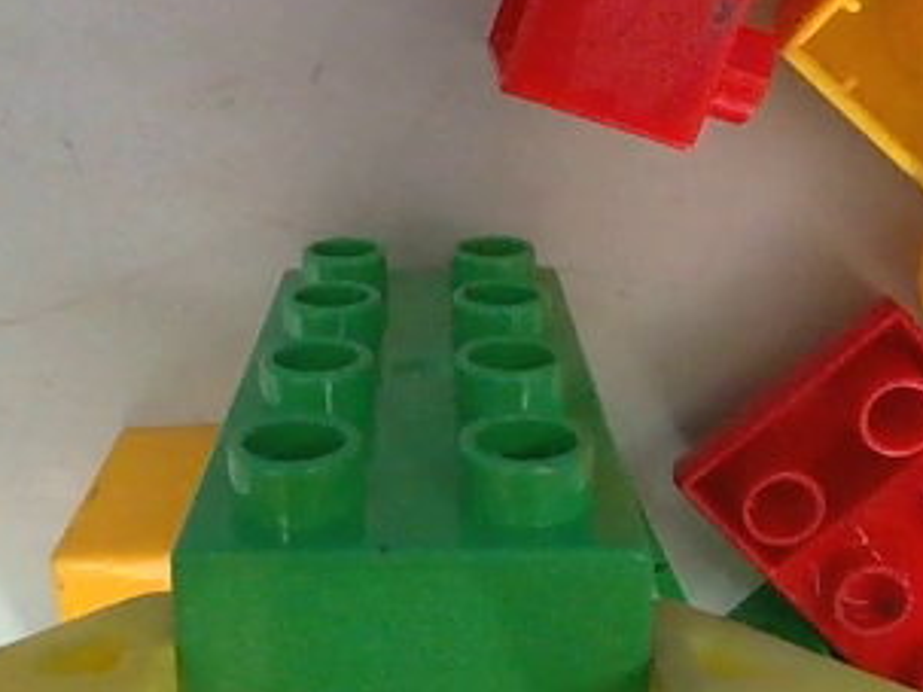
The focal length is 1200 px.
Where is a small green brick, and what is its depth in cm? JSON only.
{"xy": [415, 553], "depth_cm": 8.3}
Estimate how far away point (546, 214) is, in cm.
14.6
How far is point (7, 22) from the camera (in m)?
0.142
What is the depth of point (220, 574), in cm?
8.3
